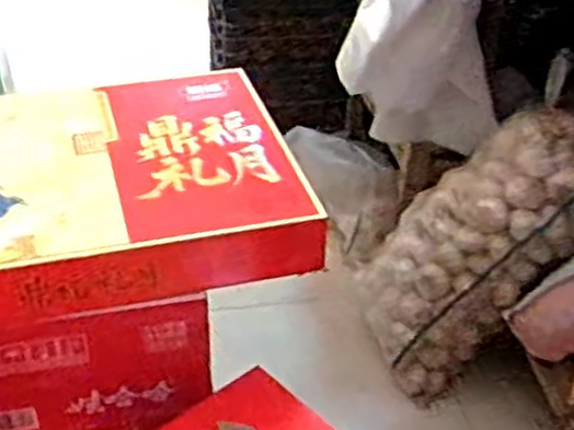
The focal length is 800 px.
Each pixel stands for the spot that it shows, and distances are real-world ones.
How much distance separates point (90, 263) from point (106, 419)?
0.556 feet

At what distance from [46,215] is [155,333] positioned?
126 mm

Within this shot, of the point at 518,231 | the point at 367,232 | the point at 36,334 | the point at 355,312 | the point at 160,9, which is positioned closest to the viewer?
the point at 36,334

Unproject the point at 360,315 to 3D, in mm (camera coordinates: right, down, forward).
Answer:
(121, 166, 1342)

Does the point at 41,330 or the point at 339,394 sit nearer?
the point at 41,330

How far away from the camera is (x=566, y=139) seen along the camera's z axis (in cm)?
117.4

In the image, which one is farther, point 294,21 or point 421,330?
point 294,21

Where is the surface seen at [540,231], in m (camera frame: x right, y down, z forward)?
(0.363, 0.023, 1.176)

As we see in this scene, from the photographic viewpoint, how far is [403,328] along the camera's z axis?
51.15 inches

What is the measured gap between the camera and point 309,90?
1.840m

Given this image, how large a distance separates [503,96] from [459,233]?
390mm

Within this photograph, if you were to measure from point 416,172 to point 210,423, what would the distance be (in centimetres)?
98.3

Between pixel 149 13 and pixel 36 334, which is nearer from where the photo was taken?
pixel 36 334

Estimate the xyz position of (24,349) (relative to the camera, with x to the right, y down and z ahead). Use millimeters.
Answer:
(-201, 103, 606)

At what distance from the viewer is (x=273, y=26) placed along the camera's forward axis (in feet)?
5.791

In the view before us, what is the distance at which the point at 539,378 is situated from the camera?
125.9 cm

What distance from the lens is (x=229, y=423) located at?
64.2 cm

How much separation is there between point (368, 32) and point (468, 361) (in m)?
0.542

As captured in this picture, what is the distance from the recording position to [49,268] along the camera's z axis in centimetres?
57.4

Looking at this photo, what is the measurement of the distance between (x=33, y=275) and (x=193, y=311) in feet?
0.416

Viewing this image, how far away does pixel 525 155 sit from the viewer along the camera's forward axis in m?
1.201

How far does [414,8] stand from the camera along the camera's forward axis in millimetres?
1161

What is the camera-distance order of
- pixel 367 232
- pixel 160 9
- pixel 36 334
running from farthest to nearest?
pixel 160 9, pixel 367 232, pixel 36 334
